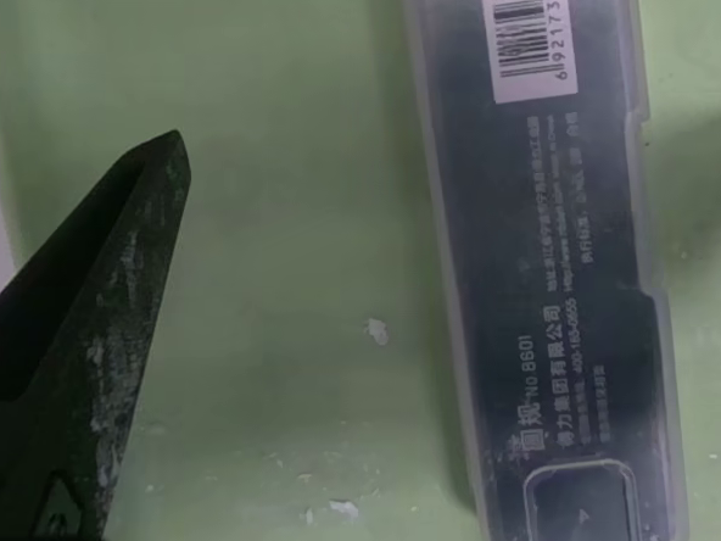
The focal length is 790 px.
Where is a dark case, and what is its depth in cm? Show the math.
Location: (532, 191)
Endpoints: (432, 200), (643, 177)
Apparent size = √((643 - 432)² + (200 - 177)²) = 212 px
Real size ≈ 3.4 cm
Depth = focal length × real size / apparent size = 790 × 3.4 / 212 = 12.7 cm
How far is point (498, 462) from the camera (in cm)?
13.3
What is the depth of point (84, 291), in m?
0.086
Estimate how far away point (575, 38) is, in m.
0.122
